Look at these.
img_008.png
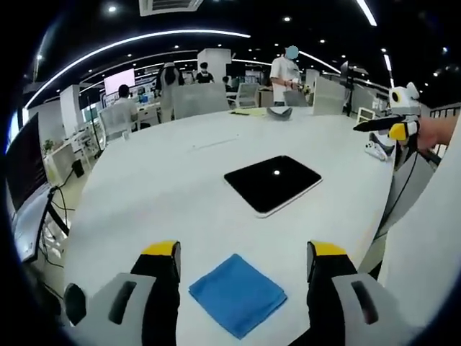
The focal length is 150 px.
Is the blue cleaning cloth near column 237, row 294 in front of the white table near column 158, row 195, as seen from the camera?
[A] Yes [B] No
A
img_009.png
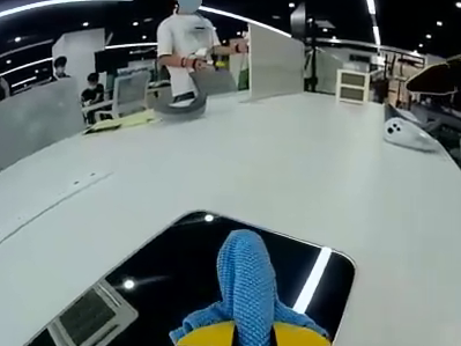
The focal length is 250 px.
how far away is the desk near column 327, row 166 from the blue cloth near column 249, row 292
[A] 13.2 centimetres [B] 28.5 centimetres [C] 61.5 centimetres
B
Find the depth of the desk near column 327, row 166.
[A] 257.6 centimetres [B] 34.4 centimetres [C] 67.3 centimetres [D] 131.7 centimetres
B
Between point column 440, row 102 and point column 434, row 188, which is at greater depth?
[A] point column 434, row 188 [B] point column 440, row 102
B
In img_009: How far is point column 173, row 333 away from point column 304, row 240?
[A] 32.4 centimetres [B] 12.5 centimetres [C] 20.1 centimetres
B
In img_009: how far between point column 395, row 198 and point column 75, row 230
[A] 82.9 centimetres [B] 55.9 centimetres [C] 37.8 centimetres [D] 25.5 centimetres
C
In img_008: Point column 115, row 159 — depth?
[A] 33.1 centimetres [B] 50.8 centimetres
B
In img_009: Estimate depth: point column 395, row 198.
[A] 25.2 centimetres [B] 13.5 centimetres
A
